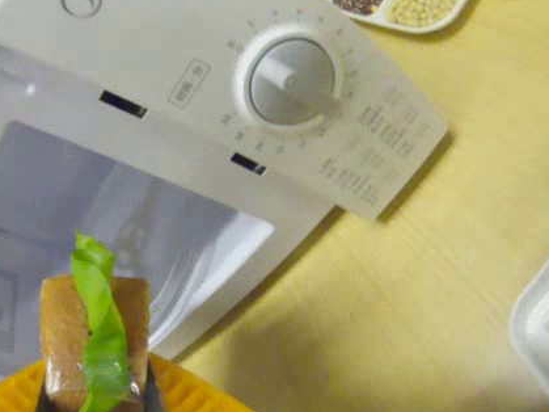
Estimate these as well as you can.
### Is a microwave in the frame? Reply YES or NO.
YES

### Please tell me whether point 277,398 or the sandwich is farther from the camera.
point 277,398

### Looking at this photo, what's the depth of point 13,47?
about 113 mm

